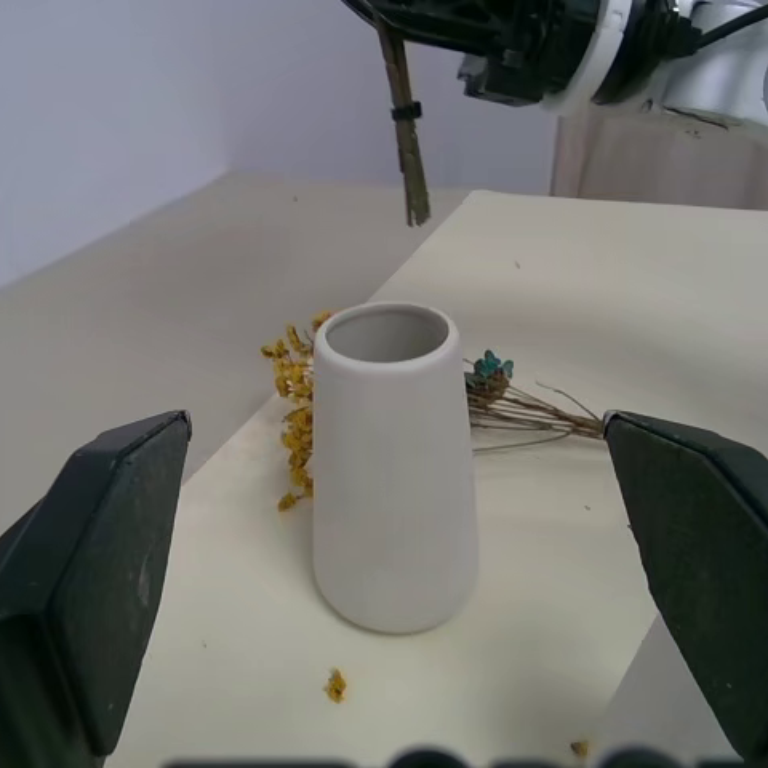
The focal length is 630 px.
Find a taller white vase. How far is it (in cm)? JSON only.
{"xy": [392, 452], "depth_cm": 23.5}
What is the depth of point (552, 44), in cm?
27.1
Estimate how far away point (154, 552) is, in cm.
8.5
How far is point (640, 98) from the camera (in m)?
0.297
